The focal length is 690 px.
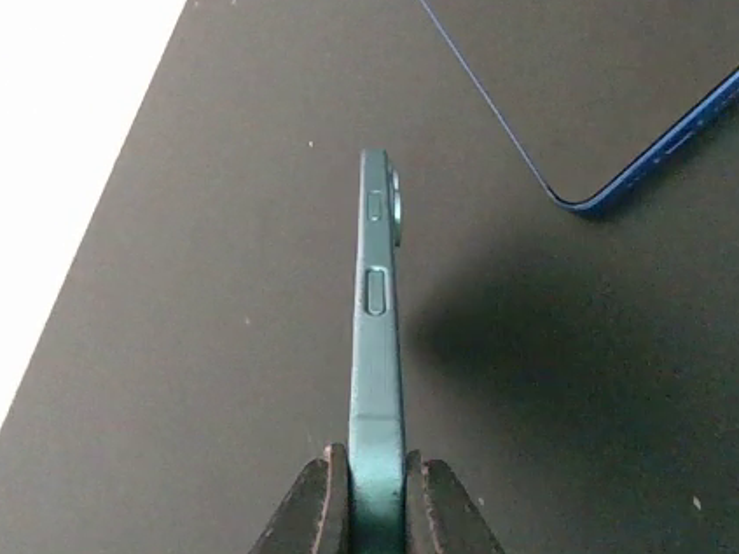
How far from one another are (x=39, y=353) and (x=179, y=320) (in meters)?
0.23

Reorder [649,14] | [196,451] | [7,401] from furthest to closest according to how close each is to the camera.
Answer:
[7,401], [196,451], [649,14]

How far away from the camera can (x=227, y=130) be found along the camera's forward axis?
37.5 centimetres

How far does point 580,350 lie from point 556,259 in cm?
2.8

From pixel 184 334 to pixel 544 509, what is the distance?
231 millimetres

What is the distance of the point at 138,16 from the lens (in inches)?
18.72

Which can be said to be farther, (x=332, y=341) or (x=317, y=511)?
(x=332, y=341)

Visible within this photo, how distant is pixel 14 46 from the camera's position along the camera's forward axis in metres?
0.45

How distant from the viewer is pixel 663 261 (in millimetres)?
173

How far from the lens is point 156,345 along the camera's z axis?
15.10 inches

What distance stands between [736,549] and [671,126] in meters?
0.10

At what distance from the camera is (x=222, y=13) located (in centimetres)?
41.7

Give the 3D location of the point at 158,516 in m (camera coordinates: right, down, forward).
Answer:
(-0.104, 0.117, 0.339)

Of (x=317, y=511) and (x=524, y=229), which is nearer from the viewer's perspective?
(x=317, y=511)

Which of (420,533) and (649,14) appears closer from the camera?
(420,533)

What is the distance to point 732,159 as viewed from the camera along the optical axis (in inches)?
6.48

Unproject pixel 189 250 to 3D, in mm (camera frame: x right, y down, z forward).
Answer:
(-99, -15, 378)

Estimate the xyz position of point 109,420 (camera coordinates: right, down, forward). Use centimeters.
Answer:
(-15.4, 8.5, 40.8)

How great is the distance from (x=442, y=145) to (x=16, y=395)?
470 millimetres

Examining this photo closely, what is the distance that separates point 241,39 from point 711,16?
0.28 m

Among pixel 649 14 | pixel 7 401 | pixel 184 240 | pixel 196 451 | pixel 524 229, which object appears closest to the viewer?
pixel 649 14

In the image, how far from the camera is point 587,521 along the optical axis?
174 millimetres

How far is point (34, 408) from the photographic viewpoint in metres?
0.52
